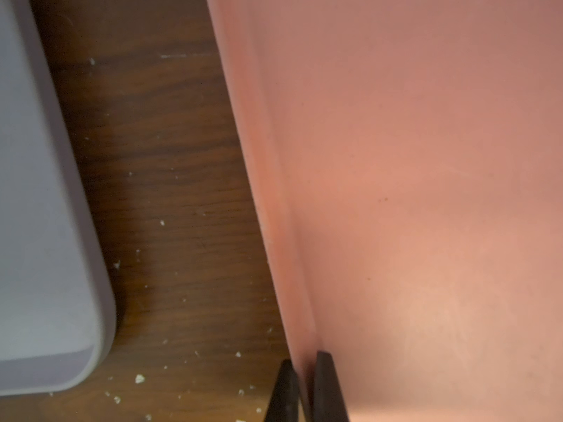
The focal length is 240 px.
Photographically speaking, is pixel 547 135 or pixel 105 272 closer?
pixel 547 135

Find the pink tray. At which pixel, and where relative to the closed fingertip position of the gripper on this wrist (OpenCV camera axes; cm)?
(465, 183), offset (6.0, -6.2, -1.4)

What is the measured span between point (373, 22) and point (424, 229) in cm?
6.9

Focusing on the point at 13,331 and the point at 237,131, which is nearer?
the point at 237,131

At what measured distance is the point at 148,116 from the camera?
0.095m

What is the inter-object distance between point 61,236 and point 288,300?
0.101m

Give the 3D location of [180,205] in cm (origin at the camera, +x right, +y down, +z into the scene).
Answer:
(-4.1, -0.2, 9.8)

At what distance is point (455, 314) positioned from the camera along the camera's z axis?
85mm

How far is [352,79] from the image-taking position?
0.083 meters

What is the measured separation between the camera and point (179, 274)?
0.102m

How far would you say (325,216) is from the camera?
9.0cm

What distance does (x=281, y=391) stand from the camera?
7.0 cm

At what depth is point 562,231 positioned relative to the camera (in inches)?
3.01

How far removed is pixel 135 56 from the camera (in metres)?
0.092

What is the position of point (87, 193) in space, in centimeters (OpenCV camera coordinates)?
(-8.1, -0.7, 10.3)

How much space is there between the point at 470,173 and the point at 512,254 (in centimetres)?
3.1

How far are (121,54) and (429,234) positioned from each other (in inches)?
5.13
